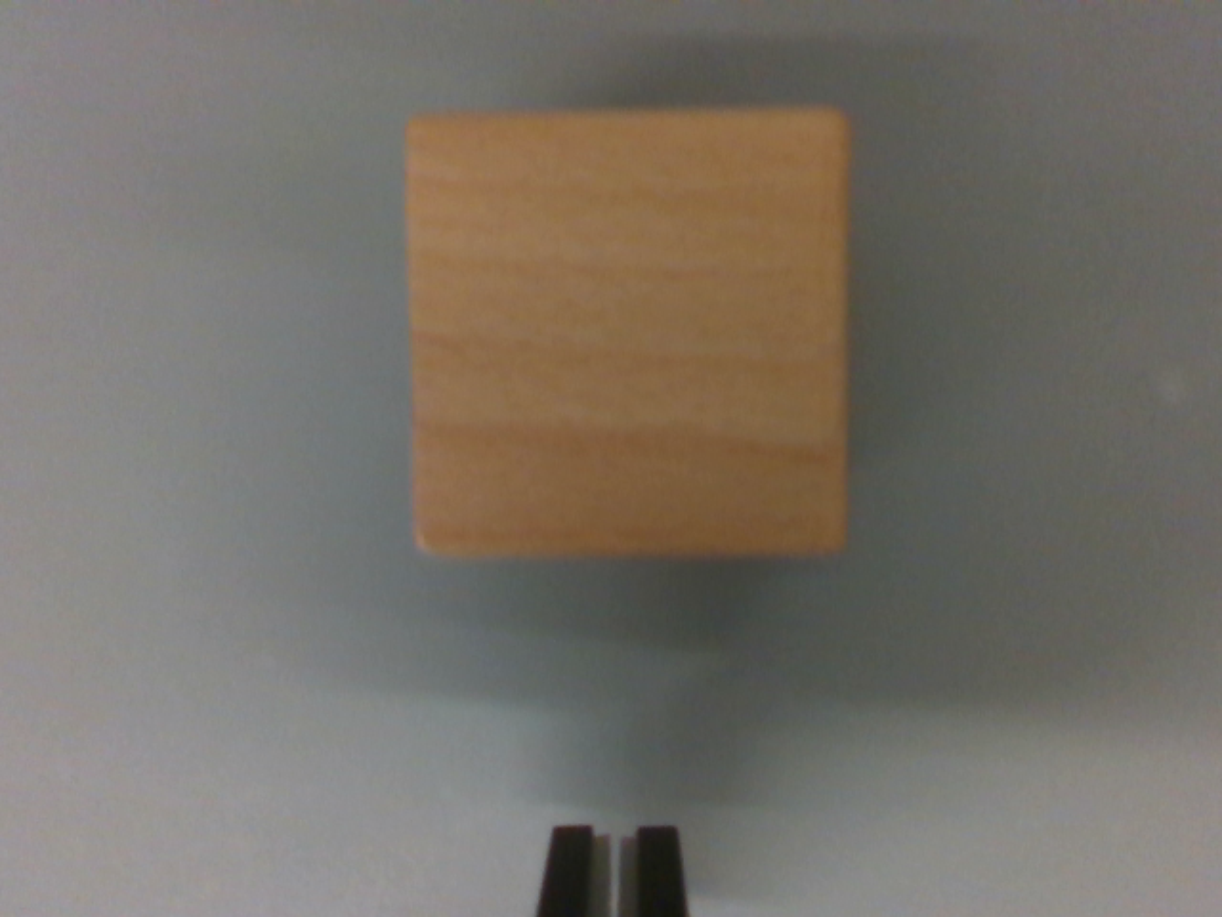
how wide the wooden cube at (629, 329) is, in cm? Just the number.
4.4

